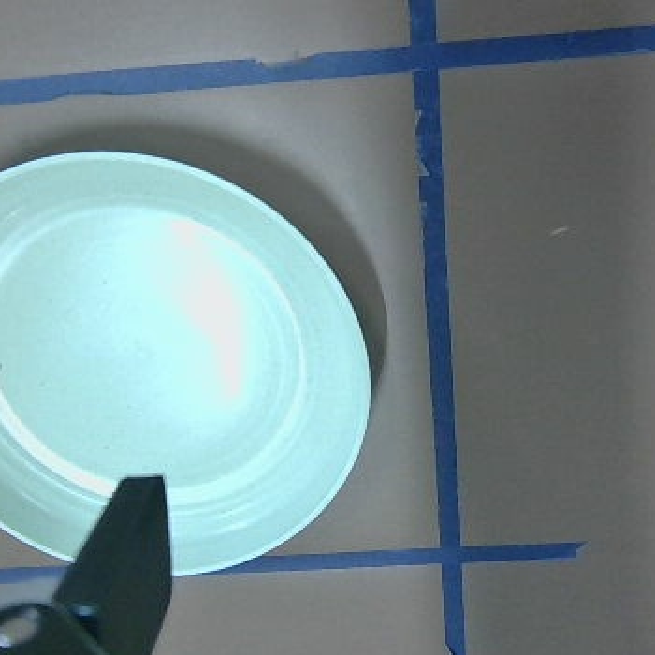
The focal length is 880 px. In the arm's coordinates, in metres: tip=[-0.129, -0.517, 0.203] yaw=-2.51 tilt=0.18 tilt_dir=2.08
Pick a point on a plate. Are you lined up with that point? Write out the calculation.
Plate: pixel (130, 362)
Where the gripper would land: (416, 186)
Error right in the picture: about -0.124 m
Error up in the picture: about -0.074 m
Picture right, in the arm's axes = (cos(yaw), sin(yaw)) = (cos(-2.51), sin(-2.51)) = (-0.807, -0.590)
Picture up, in the arm's axes = (-sin(yaw), cos(yaw)) = (0.590, -0.807)
Move = error right * picture right + error up * picture up = -0.124 * (-0.807, -0.590) + (-0.074) * (0.590, -0.807) = (0.056, 0.133) m
Goal = tip + move = (-0.129, -0.517) + (0.056, 0.133) = (-0.073, -0.384) m
Distance to move = sqrt(0.056^2 + 0.133^2) = 0.144 m
Lined up (within 0.02 m)? 0.144 >= 0.02, so no
